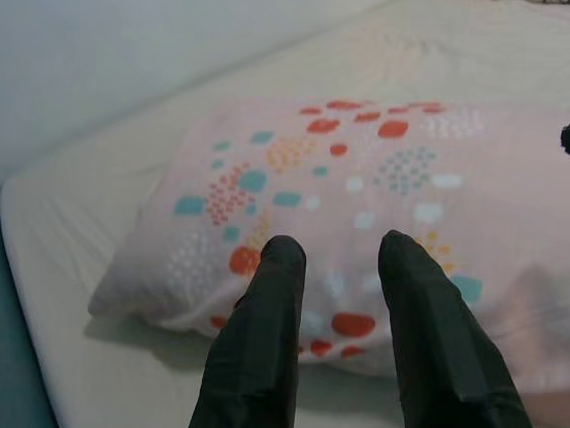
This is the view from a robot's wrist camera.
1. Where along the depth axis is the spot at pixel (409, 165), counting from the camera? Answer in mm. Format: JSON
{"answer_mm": 392}
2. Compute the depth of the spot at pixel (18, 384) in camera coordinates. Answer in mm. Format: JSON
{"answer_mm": 441}
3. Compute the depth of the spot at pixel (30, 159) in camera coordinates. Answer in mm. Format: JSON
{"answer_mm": 838}
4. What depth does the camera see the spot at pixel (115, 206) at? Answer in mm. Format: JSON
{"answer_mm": 691}
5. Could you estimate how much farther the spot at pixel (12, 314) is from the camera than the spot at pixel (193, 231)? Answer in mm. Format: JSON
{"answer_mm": 108}
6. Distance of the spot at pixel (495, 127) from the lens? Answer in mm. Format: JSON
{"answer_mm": 409}
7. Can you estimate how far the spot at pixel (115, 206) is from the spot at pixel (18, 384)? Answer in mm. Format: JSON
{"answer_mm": 312}
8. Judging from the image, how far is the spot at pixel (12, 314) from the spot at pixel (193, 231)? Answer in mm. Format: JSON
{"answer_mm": 293}
